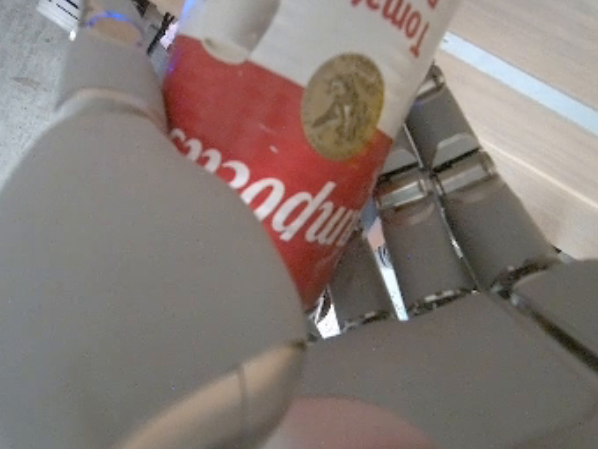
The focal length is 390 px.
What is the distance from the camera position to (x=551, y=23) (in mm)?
163

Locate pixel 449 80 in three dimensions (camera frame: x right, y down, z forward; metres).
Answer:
(0.091, -0.081, 0.250)

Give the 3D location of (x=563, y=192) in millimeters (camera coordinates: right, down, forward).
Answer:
(196, -22, 312)

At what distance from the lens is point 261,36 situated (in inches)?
3.10

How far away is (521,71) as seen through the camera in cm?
20.2

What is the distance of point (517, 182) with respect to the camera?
343 mm

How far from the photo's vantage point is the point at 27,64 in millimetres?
1049

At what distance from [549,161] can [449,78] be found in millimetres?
91

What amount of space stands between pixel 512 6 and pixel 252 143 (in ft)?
0.462

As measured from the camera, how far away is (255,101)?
81mm

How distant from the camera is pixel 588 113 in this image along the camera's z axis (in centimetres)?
20.4

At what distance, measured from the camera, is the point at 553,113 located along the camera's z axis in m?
0.220

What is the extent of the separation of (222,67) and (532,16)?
14.5cm

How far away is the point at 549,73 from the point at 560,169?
112 mm
